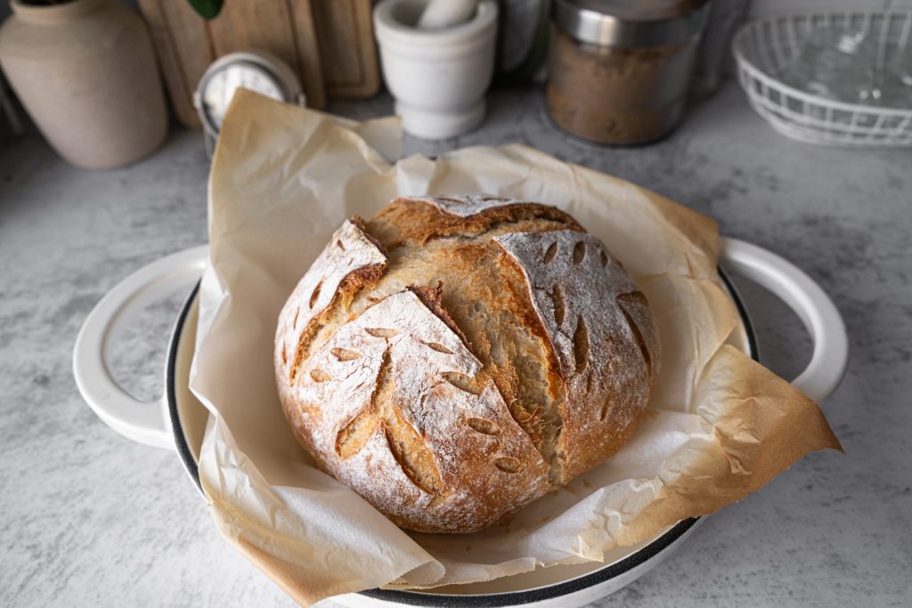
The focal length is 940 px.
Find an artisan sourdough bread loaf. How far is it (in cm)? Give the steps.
Pixel: (464, 357)
Endpoints: (278, 382), (655, 333)
Size in the image = sqrt((655 - 278)^2 + (382 - 333)^2) = 380 px
True size ≈ 20.4 cm
Distance from the camera = focal length * true size / size in the image = 940 * 20.4 / 380 = 50.5 cm
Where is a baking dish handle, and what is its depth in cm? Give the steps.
Pixel: (99, 338)
Endpoints: (111, 427), (153, 262)
Size in the image = sqrt((153 - 111)^2 + (427 - 262)^2) = 170 px
True size ≈ 9.6 cm
Distance from the camera = focal length * true size / size in the image = 940 * 9.6 / 170 = 53.1 cm
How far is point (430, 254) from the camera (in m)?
0.529
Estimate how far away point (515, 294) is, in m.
0.508
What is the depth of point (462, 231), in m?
0.540
